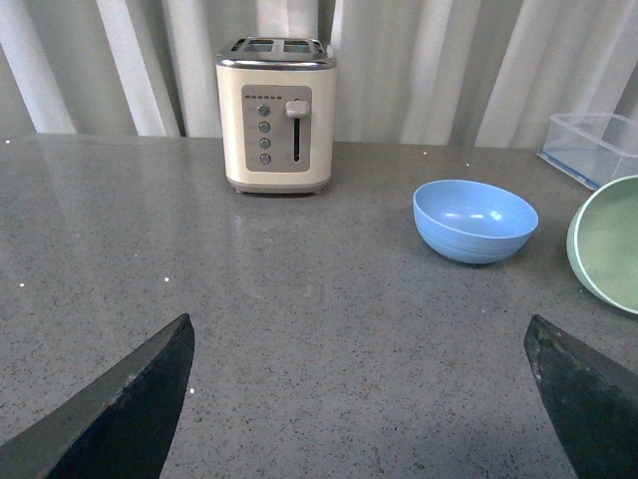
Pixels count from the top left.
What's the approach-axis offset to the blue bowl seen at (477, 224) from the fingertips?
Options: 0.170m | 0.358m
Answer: 0.358m
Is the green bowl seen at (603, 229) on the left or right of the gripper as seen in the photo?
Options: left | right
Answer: right
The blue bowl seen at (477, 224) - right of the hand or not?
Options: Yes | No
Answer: Yes
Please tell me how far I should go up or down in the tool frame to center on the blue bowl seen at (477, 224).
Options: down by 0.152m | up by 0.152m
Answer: down by 0.152m
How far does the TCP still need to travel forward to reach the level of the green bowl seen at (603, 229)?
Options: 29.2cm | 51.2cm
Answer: 29.2cm
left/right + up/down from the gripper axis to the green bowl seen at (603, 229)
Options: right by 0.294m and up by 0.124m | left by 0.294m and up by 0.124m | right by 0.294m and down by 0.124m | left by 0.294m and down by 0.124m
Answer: right by 0.294m and down by 0.124m
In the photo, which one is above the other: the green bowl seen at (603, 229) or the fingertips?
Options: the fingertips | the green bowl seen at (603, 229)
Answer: the green bowl seen at (603, 229)
